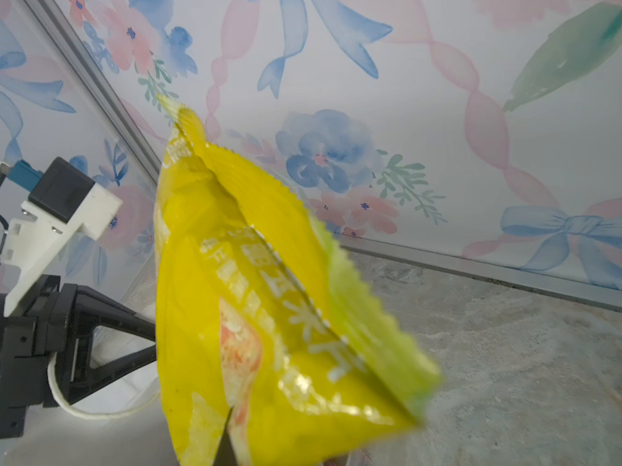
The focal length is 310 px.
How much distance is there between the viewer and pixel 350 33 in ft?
1.13

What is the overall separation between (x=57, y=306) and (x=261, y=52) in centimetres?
34.7

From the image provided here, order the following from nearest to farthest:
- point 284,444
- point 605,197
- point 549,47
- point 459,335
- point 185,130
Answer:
point 284,444, point 185,130, point 549,47, point 605,197, point 459,335

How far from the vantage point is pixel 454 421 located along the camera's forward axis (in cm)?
37.9

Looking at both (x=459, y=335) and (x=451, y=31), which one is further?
(x=459, y=335)

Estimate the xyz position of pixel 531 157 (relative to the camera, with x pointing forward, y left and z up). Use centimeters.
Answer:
(37.8, -22.2, 7.2)

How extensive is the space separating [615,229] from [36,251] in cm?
54.6

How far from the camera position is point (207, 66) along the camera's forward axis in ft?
1.40

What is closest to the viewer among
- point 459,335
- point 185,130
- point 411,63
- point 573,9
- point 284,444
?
point 284,444

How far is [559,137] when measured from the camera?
35.5 centimetres

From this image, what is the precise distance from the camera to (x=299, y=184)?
0.53 meters

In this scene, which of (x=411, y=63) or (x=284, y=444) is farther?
(x=411, y=63)

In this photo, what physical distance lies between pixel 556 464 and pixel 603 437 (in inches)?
2.06

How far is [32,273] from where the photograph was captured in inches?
6.28

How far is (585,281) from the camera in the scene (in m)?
0.47

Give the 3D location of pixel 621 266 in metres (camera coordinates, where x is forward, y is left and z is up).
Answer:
(0.436, -0.351, -0.038)

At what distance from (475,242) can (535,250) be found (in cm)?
6.4

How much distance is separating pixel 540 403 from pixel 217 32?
54.5cm

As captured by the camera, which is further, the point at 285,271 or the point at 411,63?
the point at 411,63

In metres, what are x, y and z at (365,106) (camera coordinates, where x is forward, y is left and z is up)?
(0.396, -0.060, 0.140)

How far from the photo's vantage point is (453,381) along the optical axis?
0.40m

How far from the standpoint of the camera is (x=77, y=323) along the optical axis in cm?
17.6

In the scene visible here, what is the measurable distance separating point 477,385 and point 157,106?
0.61 metres
